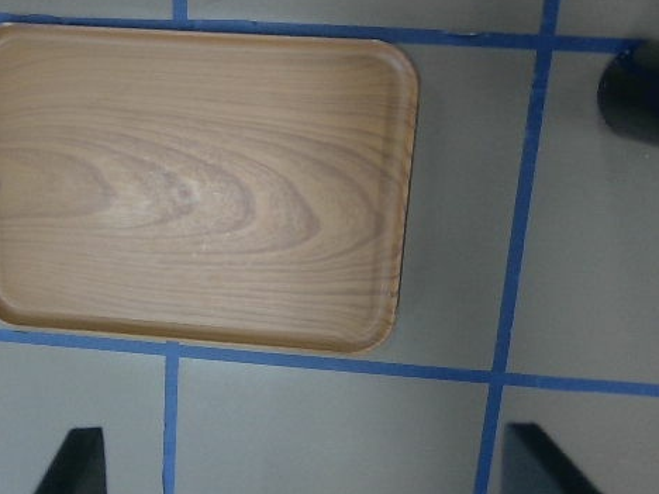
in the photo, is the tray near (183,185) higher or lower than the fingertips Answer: higher
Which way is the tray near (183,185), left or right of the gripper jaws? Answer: left
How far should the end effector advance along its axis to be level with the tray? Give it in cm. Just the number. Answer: 31.0
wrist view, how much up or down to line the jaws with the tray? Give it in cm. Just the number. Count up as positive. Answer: 4.1
